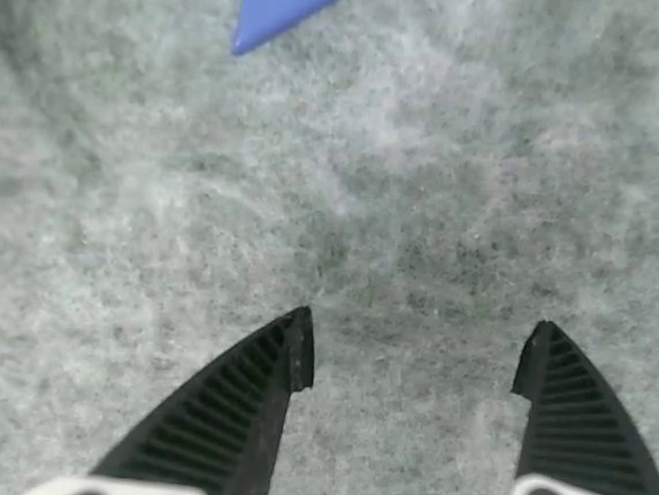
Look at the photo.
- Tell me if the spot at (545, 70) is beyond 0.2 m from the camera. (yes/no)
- no
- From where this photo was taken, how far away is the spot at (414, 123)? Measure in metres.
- 0.119 m
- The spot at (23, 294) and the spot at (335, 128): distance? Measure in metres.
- 0.083 m
